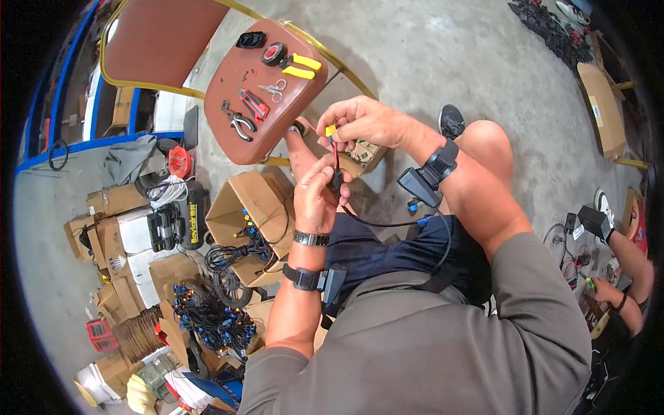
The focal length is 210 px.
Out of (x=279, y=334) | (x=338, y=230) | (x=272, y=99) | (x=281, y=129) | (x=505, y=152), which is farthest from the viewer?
(x=338, y=230)

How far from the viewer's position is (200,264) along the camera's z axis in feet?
4.867

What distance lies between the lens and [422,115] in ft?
2.300

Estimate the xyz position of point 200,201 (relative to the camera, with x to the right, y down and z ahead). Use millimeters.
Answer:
(-915, -64, 1210)

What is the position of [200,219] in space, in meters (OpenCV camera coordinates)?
(-0.943, 0.056, 1.244)

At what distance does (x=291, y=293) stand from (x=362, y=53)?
0.906m

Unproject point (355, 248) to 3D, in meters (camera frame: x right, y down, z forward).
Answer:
(0.046, 0.094, 0.535)

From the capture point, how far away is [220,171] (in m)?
1.247

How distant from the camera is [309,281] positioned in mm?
335

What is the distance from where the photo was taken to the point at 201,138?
4.038ft

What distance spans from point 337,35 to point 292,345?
3.663 feet

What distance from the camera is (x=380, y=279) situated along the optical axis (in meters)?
0.396

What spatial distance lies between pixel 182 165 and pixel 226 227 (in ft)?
2.416

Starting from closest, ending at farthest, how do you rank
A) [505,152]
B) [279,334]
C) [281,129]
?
[505,152]
[279,334]
[281,129]

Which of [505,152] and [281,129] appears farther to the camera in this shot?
[281,129]

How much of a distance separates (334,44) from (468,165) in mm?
867

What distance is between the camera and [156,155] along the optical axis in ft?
3.832

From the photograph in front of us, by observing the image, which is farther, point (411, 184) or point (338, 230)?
point (338, 230)

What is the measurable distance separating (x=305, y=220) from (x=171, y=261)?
1693 millimetres

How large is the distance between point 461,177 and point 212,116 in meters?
0.686

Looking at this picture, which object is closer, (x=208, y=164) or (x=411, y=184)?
(x=411, y=184)

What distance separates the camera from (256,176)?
84.6 cm

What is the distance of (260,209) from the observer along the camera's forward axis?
0.775 metres
